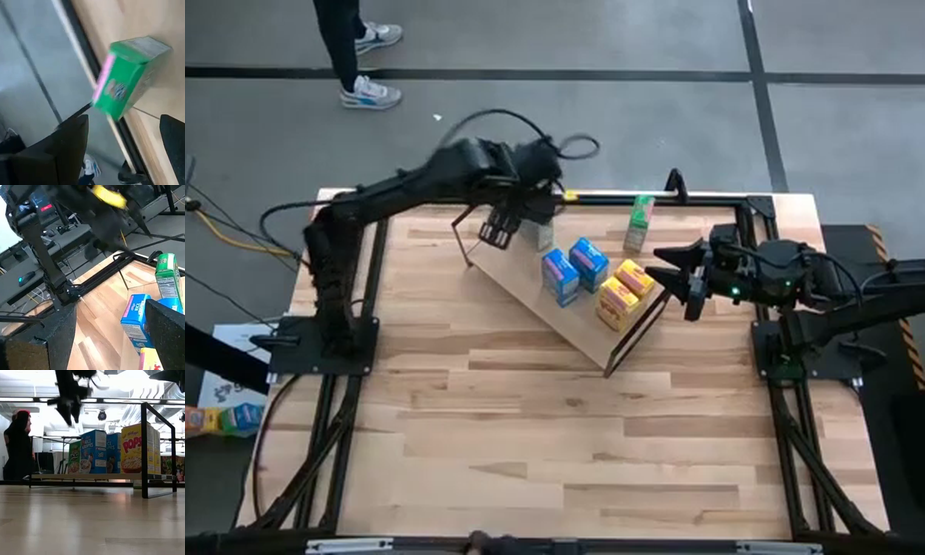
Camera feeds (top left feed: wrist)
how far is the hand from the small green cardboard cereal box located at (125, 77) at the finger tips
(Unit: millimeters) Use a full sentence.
From the fingertips, the distance to the small green cardboard cereal box located at (125, 77) comes to 49 mm.
